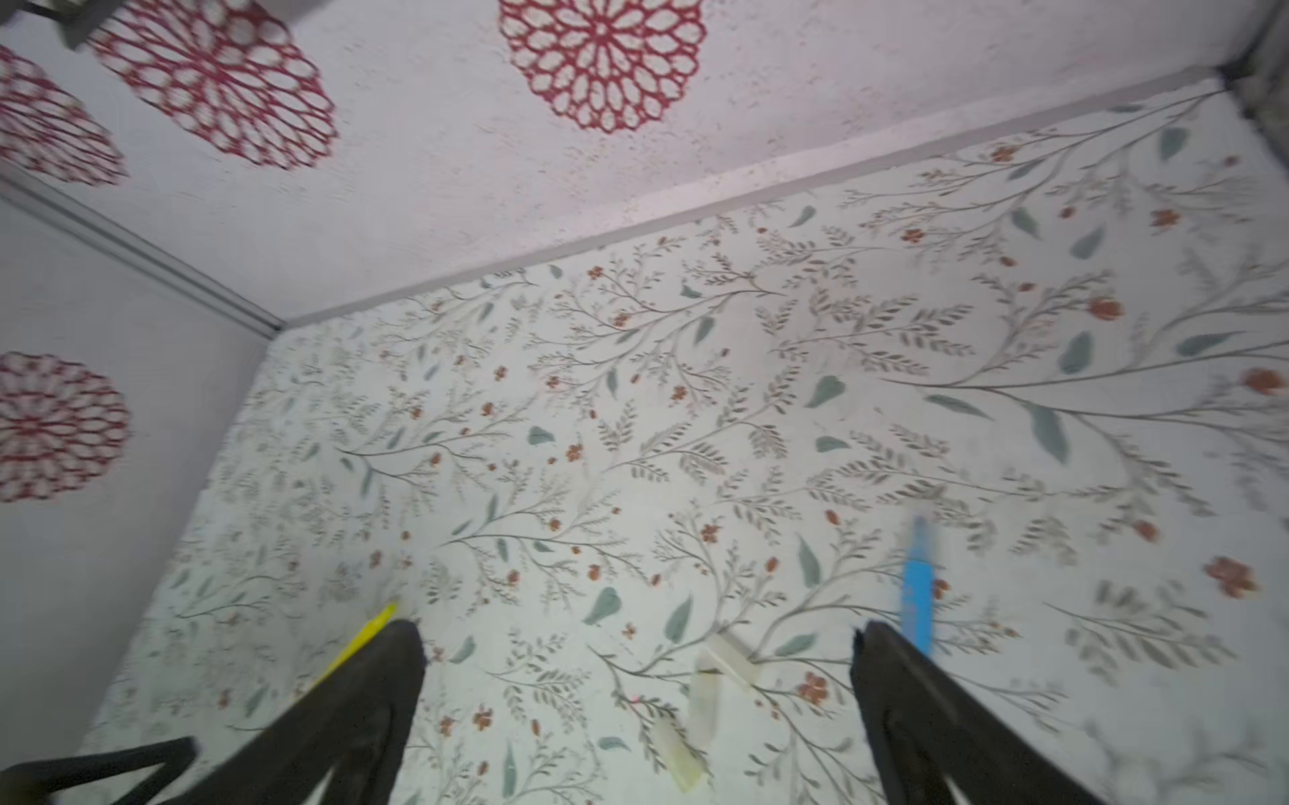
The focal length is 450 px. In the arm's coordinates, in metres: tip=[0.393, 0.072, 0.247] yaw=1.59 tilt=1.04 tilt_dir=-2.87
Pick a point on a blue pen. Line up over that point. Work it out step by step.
Blue pen: pixel (920, 571)
Where the gripper would land: (791, 668)
Gap right in the picture ≈ 0.083 m
Gap up in the picture ≈ 0.046 m
Picture right, in the arm's axes = (cos(yaw), sin(yaw)) = (cos(1.59), sin(1.59)) = (-0.019, 1.000)
Picture up, in the arm's axes = (-sin(yaw), cos(yaw)) = (-1.000, -0.019)
Move = gap right × picture right + gap up × picture up = 0.083 × (-0.019, 1.000) + 0.046 × (-1.000, -0.019) = (-0.048, 0.082) m
Goal = tip + move = (0.393, 0.072) + (-0.048, 0.082) = (0.345, 0.154) m
Distance to move = √((-0.048)² + 0.082²) = 0.095 m
Lined up before moving (within 0.02 m)? 0.095 ≥ 0.02, so no
